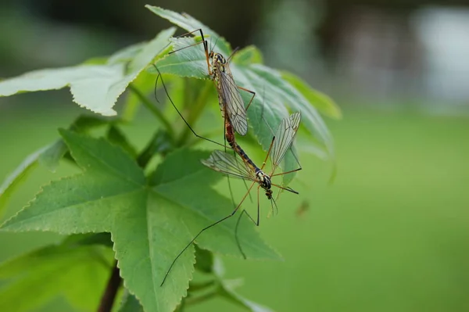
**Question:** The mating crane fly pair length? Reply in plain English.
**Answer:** About 48 mm.

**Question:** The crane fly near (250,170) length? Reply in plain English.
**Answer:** About 45 mm.

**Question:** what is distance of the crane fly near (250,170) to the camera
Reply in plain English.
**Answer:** It's about 174 mm away.

